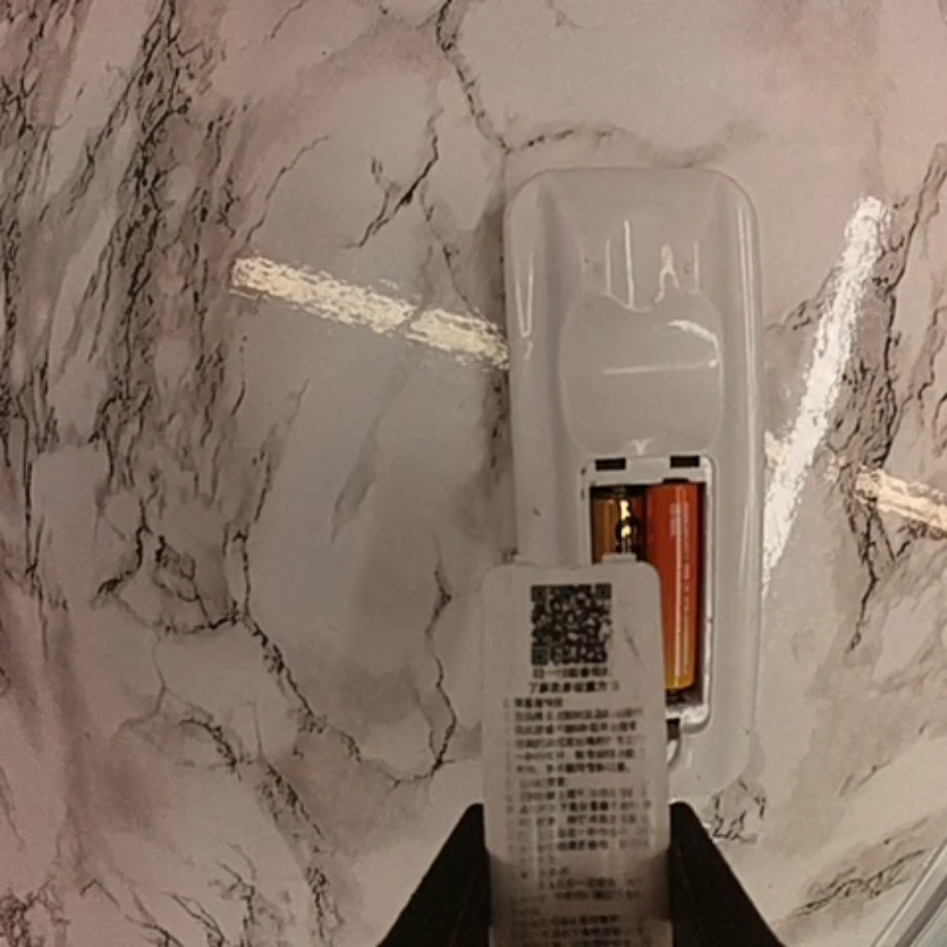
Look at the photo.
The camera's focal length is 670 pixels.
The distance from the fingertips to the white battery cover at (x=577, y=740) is 26 millimeters.
